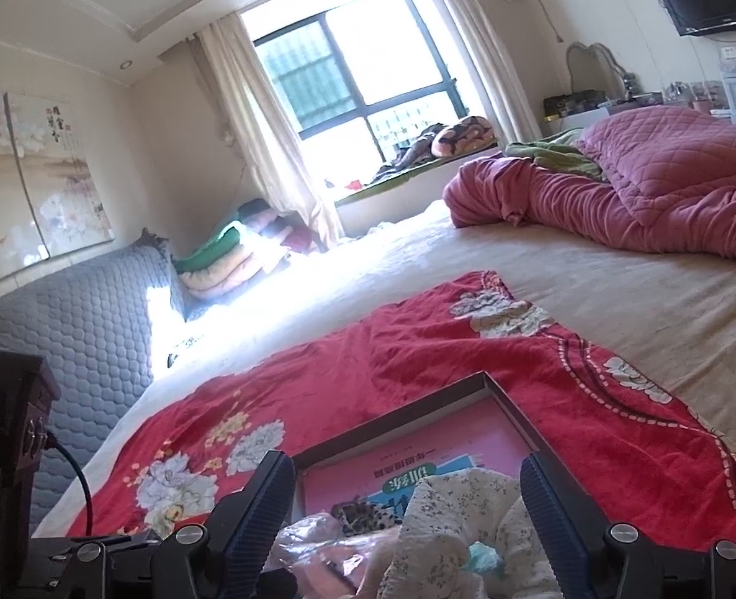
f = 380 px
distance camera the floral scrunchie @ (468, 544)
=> I'd say 12.9 centimetres.
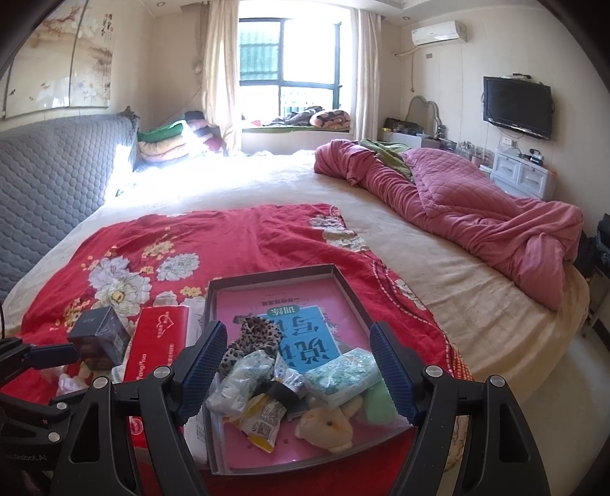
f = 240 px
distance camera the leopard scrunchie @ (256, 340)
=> I'd say 28.5 centimetres.
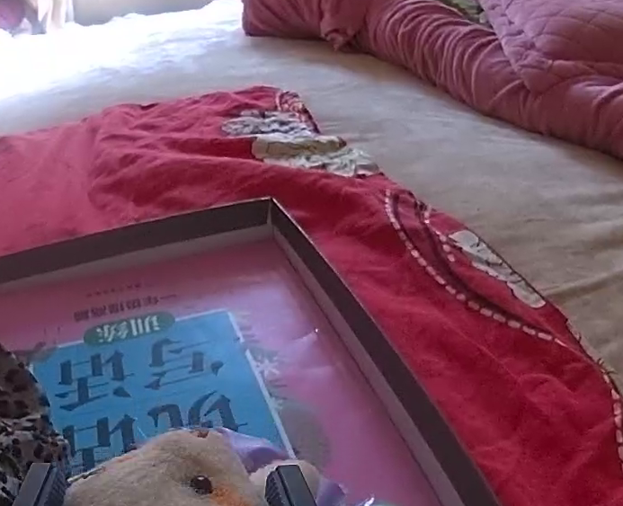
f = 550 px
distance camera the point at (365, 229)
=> I'd say 36.9 centimetres.
